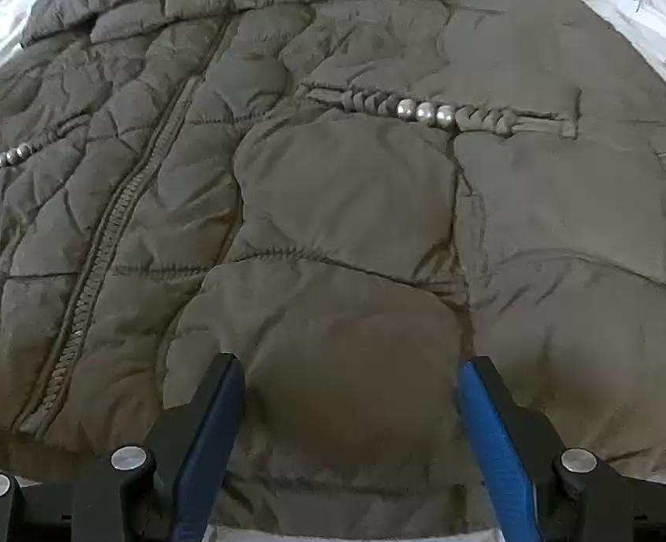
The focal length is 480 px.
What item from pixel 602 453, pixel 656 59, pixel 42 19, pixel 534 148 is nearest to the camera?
pixel 602 453

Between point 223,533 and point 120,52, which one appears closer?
point 223,533

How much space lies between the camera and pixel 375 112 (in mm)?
212

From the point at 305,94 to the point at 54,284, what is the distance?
0.488 ft

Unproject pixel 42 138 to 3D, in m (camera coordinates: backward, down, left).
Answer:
(-0.247, -0.077, 0.178)

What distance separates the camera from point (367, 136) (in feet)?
0.654

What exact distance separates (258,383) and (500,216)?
0.323ft

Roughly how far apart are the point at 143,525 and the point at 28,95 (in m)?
0.351

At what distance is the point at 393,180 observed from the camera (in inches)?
7.04

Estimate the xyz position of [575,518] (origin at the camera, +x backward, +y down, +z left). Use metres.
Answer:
(-0.063, 0.041, -0.038)

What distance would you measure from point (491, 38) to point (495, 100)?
0.223ft

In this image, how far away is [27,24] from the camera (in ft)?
1.186

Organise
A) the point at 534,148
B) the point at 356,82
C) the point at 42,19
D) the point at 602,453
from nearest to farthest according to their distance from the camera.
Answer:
1. the point at 602,453
2. the point at 534,148
3. the point at 356,82
4. the point at 42,19

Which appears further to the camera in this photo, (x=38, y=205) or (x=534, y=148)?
(x=38, y=205)

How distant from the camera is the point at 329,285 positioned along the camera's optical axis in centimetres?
15.0

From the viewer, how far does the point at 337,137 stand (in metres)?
0.202

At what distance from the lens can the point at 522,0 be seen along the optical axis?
0.894 feet

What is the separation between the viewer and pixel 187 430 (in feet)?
0.285

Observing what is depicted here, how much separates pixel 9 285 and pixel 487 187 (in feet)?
0.649

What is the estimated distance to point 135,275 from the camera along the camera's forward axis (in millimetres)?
165

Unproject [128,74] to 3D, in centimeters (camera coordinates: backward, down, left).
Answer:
(-28.4, -13.0, 14.0)

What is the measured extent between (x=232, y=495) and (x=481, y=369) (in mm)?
79

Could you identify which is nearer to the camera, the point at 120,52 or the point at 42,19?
the point at 120,52
